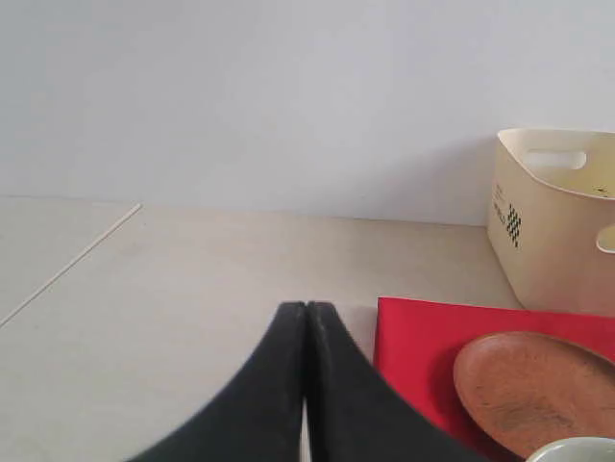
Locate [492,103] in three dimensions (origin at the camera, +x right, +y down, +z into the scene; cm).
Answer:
(24.3, -13.8, 62.0)

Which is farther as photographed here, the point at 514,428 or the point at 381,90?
the point at 381,90

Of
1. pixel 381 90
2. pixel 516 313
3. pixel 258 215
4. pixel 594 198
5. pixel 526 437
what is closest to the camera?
pixel 526 437

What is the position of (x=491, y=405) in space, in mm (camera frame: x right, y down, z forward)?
(145, 153, 372)

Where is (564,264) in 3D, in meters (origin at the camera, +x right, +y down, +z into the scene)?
(0.253, 0.053, 0.467)

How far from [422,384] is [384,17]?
17.07 inches

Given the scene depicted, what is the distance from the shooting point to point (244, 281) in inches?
21.87

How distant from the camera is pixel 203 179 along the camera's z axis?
0.728 meters

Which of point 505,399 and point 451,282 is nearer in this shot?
point 505,399

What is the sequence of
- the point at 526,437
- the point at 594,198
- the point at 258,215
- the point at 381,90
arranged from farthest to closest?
the point at 258,215, the point at 381,90, the point at 594,198, the point at 526,437

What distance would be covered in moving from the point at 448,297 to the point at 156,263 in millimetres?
352

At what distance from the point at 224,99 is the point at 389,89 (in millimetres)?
231

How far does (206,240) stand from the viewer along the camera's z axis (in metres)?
0.652

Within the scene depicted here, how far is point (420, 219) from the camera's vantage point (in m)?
0.707

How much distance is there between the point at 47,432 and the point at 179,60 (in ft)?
1.561

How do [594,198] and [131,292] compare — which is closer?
[594,198]

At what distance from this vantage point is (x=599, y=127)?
24.41 inches

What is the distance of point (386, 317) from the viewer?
472 mm

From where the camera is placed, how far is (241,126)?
0.686m

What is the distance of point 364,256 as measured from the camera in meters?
0.614

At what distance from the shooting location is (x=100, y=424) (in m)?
0.375

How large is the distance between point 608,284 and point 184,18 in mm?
587

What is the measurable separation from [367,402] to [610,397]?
1.319 ft
